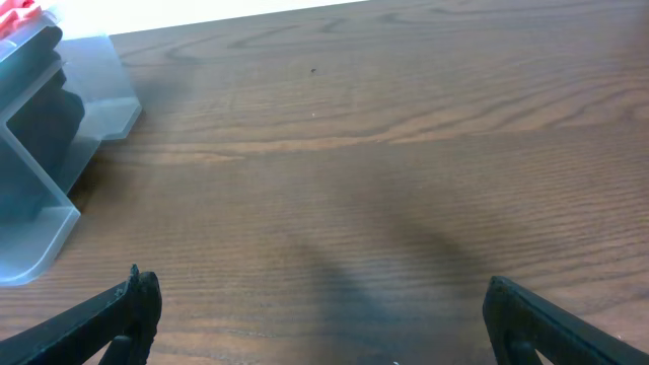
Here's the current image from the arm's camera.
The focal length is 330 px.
Depth-wise, the spot at pixel (253, 193) or the spot at pixel (518, 333): which comes first?
Answer: the spot at pixel (518, 333)
Which of these is closer to the viewer: the spot at pixel (414, 119) or the spot at pixel (189, 26)?
Answer: the spot at pixel (414, 119)
Could you tell me how far apart the spot at pixel (518, 333) and the spot at pixel (283, 333) really are?
Answer: approx. 16.5 cm
what is distance of the spot at pixel (27, 273) to the camera
Answer: approx. 25.8 cm
How far is the spot at pixel (27, 273) to the spot at pixel (427, 113)?
Answer: approx. 37.9 cm
Would the spot at pixel (427, 113) be farther from the viewpoint than the spot at pixel (283, 333)?
Answer: yes
